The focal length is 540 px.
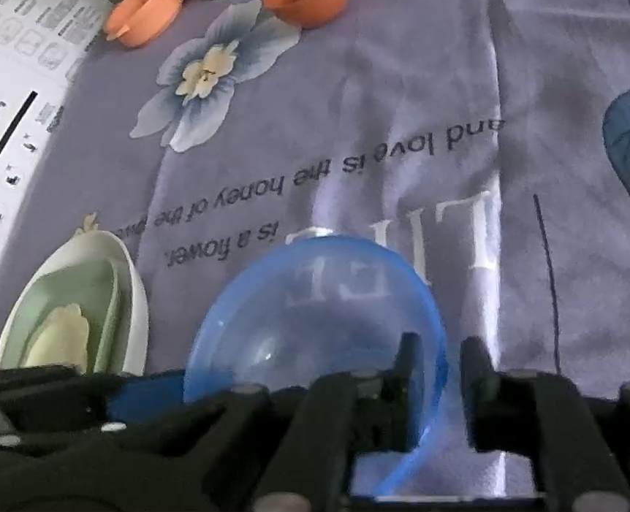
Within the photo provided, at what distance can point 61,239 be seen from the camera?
428mm

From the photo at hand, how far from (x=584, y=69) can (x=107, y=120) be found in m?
0.427

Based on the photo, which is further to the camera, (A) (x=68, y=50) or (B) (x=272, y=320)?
(A) (x=68, y=50)

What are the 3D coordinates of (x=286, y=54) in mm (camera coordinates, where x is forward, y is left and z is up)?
(370, 25, 143)

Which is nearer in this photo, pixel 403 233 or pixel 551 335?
pixel 551 335

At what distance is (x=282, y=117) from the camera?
1.092ft

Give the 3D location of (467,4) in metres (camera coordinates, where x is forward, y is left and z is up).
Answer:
(0.297, -0.088, 0.155)

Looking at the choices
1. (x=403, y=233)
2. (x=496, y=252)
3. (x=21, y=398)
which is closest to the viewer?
(x=21, y=398)

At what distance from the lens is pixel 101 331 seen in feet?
1.003

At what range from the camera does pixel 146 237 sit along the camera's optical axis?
1.141ft

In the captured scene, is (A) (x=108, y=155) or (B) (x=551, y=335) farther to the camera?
(A) (x=108, y=155)

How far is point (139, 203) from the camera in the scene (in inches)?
14.83

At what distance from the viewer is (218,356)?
0.184m

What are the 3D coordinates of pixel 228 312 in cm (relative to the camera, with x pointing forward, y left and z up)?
(18.7, 3.1, -2.0)

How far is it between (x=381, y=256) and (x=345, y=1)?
0.252 m

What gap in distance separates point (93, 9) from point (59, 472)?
2.667 feet

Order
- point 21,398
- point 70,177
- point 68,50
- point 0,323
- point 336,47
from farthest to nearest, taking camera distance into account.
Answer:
point 68,50
point 70,177
point 0,323
point 336,47
point 21,398

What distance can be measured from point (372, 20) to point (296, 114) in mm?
85

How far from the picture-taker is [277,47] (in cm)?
38.1

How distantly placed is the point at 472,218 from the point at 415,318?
7.7cm

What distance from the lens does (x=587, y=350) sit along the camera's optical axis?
171 mm

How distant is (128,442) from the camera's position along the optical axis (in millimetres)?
77

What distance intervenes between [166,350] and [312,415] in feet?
0.735
